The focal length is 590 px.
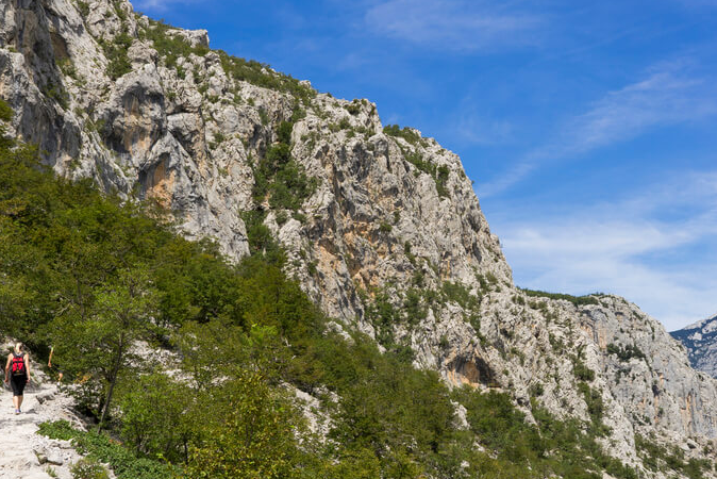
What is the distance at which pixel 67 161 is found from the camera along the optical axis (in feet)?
242

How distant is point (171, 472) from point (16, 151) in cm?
4767

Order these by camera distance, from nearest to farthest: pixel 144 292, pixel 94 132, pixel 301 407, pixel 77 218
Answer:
pixel 144 292 → pixel 301 407 → pixel 77 218 → pixel 94 132

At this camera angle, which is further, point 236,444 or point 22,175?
point 22,175

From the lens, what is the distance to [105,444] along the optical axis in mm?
23269

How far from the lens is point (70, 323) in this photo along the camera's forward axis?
30.7 m

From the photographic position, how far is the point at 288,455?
20.9m

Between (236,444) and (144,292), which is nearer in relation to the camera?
(236,444)

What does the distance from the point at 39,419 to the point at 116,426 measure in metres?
4.39

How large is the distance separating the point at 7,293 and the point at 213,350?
10.6 meters

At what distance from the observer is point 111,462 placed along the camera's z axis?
71.1 ft

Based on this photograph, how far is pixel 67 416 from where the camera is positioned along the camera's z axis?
25924 mm

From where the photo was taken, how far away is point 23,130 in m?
67.4

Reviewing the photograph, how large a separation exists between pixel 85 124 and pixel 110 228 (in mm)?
35265

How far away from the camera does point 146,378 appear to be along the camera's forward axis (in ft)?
84.2

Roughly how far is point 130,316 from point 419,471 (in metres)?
22.2

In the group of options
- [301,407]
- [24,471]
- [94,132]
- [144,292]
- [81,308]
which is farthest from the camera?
[94,132]

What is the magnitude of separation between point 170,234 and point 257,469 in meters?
59.6

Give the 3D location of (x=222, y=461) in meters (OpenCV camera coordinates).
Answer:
(-3.43, 5.69, 14.58)

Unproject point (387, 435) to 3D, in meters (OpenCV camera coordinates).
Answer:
(2.65, 17.46, 50.02)

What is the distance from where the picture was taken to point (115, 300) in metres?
25.5

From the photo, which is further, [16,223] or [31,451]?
[16,223]

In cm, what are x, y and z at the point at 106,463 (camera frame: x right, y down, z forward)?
(-921, 831, 2128)
